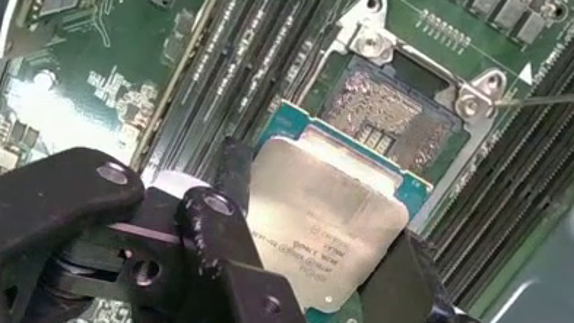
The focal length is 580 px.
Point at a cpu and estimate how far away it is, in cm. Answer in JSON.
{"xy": [319, 227], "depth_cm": 14.6}
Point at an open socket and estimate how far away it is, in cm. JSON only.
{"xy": [399, 110], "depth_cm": 22.5}
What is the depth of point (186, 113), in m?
0.22
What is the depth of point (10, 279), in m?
0.08
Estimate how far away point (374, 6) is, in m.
0.21
